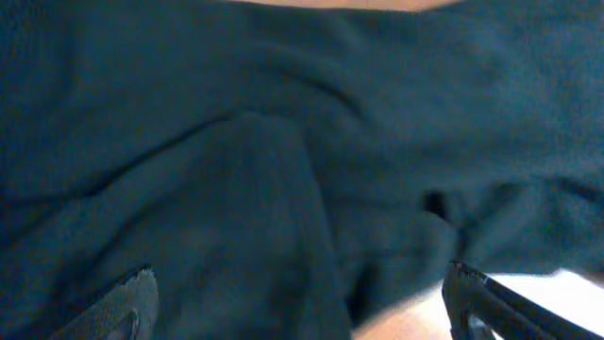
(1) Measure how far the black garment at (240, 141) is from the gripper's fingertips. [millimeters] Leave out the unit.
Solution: 90
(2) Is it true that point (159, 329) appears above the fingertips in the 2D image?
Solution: no
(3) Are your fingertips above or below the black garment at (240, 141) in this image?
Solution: below
